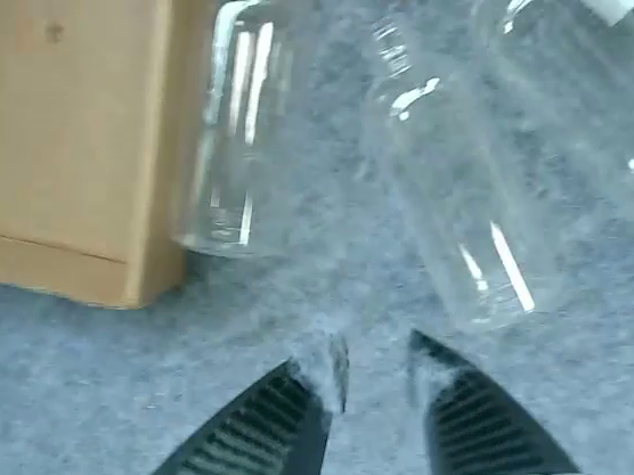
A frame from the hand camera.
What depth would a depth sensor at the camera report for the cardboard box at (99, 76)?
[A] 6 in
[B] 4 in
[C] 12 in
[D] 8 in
D
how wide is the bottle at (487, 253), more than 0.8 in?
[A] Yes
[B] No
A
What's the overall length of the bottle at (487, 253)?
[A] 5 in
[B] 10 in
A
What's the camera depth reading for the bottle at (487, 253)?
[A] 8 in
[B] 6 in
A
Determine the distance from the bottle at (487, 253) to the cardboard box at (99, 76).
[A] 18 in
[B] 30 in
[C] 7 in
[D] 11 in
C
